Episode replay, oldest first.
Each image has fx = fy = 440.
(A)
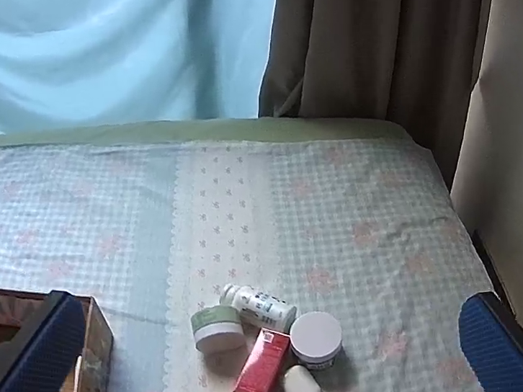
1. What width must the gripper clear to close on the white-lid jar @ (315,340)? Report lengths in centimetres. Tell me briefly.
Around 6.7 centimeters across.
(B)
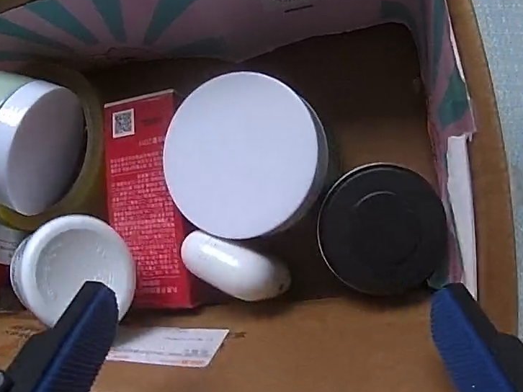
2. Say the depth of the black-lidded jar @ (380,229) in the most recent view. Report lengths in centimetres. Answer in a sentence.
It's 16.5 centimeters away.
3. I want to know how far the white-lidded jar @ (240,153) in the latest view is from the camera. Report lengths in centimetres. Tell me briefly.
Roughly 17.4 centimeters.
